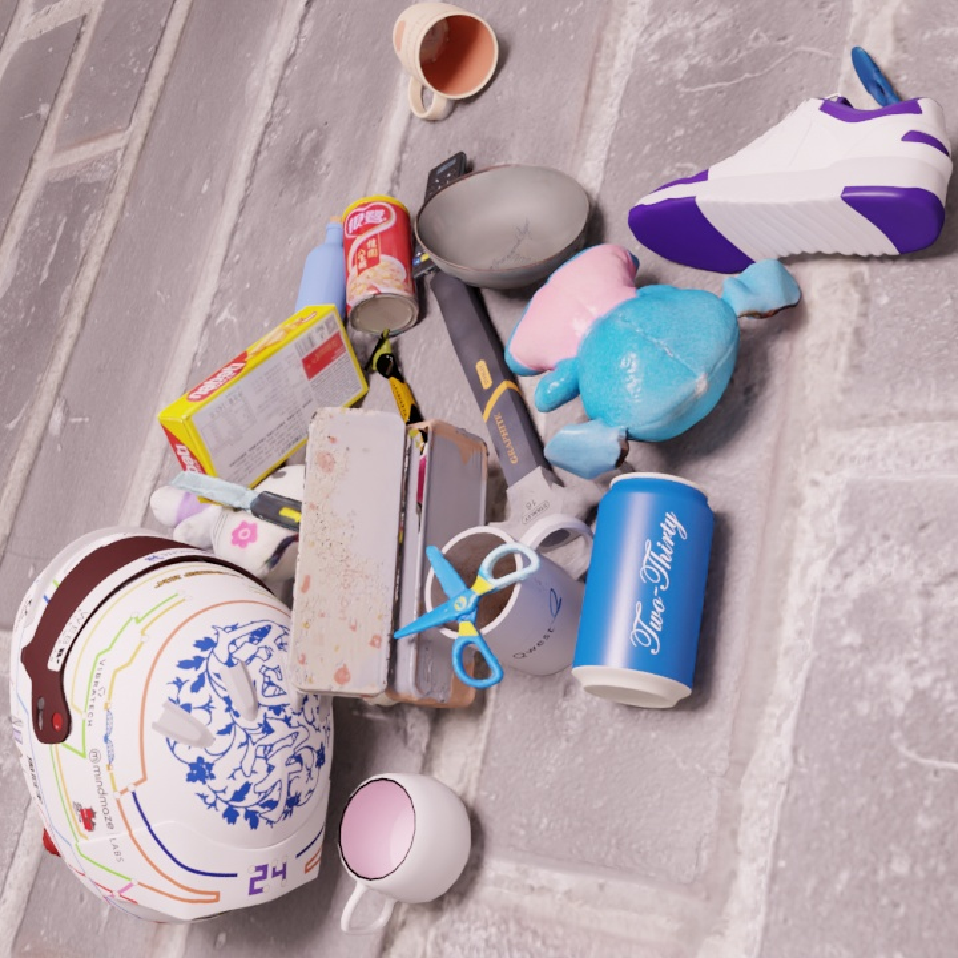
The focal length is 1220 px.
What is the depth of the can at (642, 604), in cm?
82.8
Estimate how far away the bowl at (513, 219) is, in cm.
104.6
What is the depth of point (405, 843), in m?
0.84
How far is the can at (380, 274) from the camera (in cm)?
114.8
